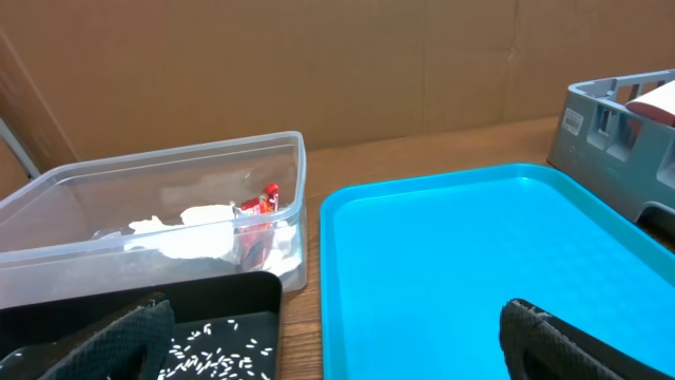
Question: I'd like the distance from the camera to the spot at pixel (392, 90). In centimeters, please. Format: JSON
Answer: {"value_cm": 57.4}

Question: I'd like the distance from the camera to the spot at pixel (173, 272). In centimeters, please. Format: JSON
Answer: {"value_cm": 29.1}

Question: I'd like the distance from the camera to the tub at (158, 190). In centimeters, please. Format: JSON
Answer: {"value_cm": 44.1}

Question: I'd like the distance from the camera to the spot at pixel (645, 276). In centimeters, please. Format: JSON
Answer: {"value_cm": 28.7}

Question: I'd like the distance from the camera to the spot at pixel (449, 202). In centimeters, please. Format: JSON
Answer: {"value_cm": 41.9}

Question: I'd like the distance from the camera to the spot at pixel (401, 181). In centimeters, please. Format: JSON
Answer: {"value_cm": 44.8}

